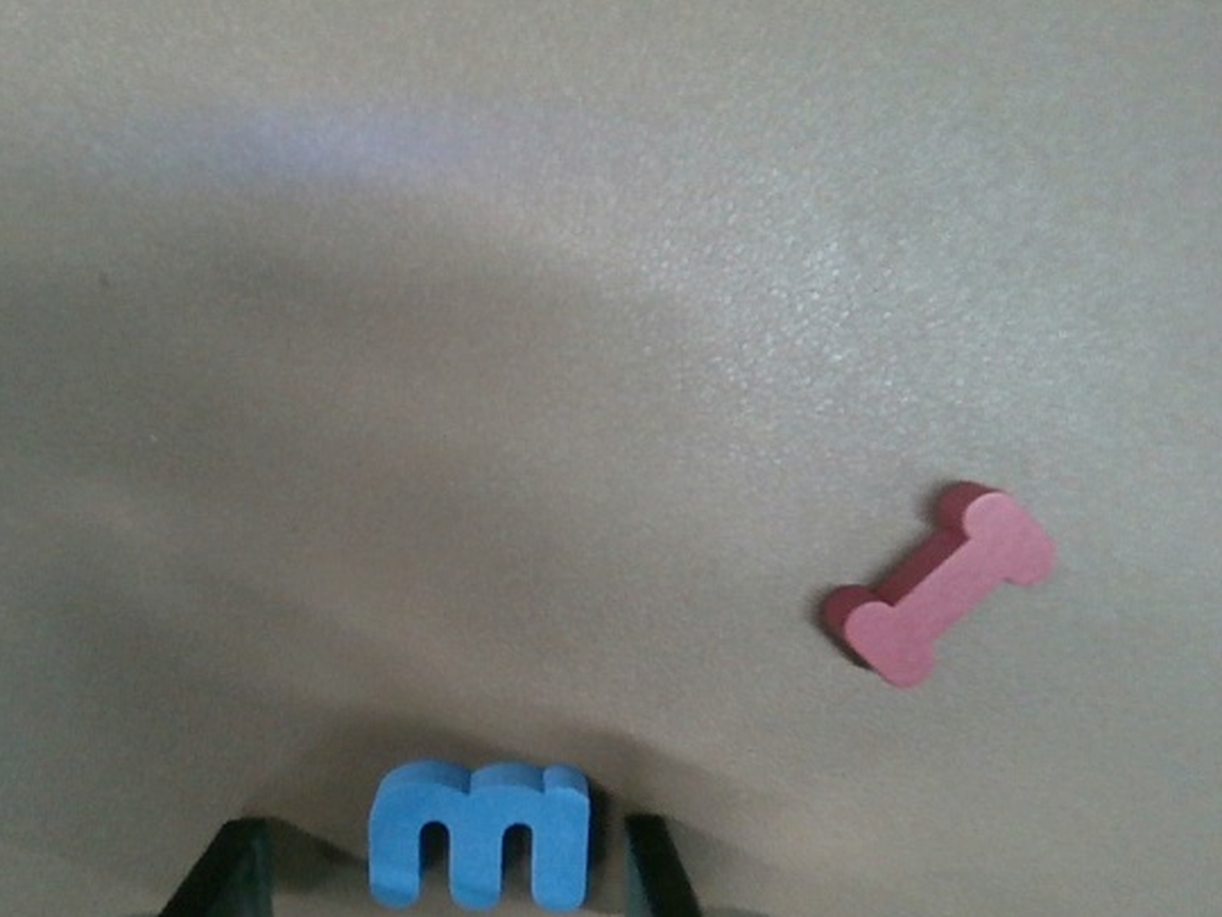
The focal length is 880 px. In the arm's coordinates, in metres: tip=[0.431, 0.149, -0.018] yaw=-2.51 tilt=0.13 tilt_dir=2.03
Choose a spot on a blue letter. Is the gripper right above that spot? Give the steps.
Blue letter: at (478, 834)
Spot straight below the gripper: (445, 852)
Error right in the picture ≈ 0.008 m
Error up in the picture ≈ 0.015 m
Picture right, in the arm's axes = (cos(yaw), sin(yaw)) = (cos(-2.51), sin(-2.51)) = (-0.807, -0.590)
Picture up, in the arm's axes = (-sin(yaw), cos(yaw)) = (0.590, -0.807)
Move = error right × picture right + error up × picture up = 0.008 × (-0.807, -0.590) + 0.015 × (0.590, -0.807) = (0.002, -0.017) m
New position = tip + move = (0.431, 0.149) + (0.002, -0.017) = (0.433, 0.132) m
Length of the move = √(0.002² + (-0.017)²) = 0.017 m
Lined up (within 0.02 m)? 0.017 < 0.02, so yes
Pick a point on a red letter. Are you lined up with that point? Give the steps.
Red letter: at (935, 585)
Spot straight below the gripper: (445, 852)
Error right in the picture ≈ 0.077 m
Error up in the picture ≈ 0.058 m
Picture right, in the arm's axes = (cos(yaw), sin(yaw)) = (cos(-2.51), sin(-2.51)) = (-0.807, -0.590)
Picture up, in the arm's axes = (-sin(yaw), cos(yaw)) = (0.590, -0.807)
Move = error right × picture right + error up × picture up = 0.077 × (-0.807, -0.590) + 0.058 × (0.590, -0.807) = (-0.028, -0.092) m
New position = tip + move = (0.431, 0.149) + (-0.028, -0.092) = (0.403, 0.057) m
Length of the move = √((-0.028)² + (-0.092)²) = 0.096 m
Lined up (within 0.02 m)? 0.096 ≥ 0.02, so no
